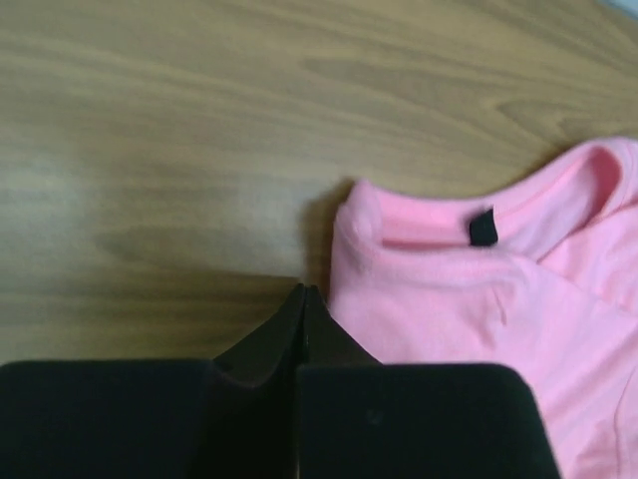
Query: Going 0.79 cm along the direction the fingers point: short of the t-shirt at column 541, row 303 still? Yes or no?
Result: Yes.
Query: Left or right: where is the t-shirt relative to the jaws?
Result: Relative to the end effector, the t-shirt falls on the right.
